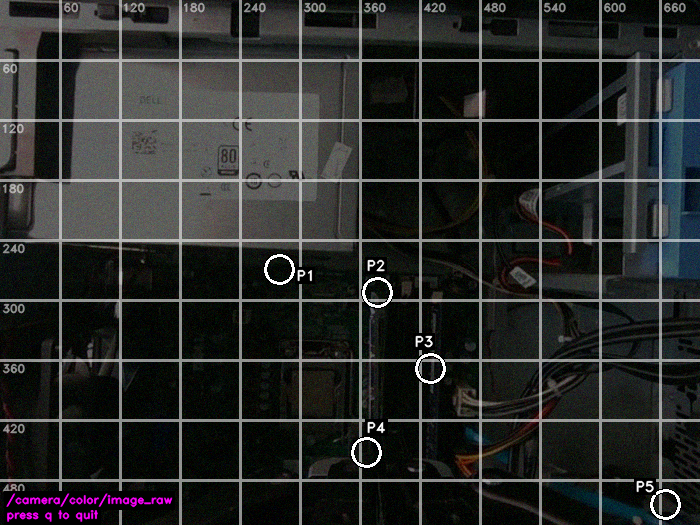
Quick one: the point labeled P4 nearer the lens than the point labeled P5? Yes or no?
Yes
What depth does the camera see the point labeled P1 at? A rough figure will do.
314 mm
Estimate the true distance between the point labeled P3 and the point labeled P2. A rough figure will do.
63 mm
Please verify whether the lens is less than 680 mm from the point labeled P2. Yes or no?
Yes
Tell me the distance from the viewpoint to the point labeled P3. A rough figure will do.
297 mm
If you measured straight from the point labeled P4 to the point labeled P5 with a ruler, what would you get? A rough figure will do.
282 mm
